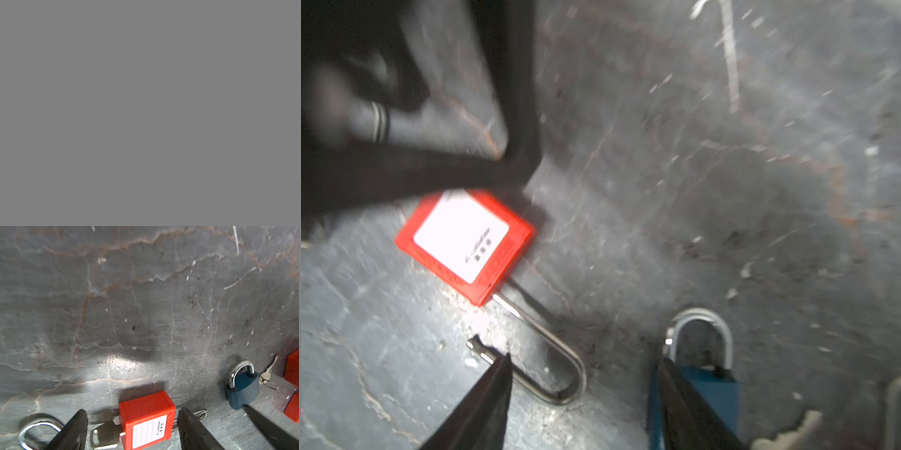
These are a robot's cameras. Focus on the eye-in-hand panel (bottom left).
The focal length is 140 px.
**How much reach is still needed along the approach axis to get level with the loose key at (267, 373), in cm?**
8.2 cm

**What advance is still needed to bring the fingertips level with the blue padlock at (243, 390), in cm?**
5.2 cm

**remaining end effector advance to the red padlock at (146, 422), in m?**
0.011 m

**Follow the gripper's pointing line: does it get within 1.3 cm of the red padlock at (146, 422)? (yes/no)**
no

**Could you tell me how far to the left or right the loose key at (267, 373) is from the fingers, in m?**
right 0.177 m

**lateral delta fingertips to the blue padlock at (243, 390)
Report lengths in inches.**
right 4.8 in

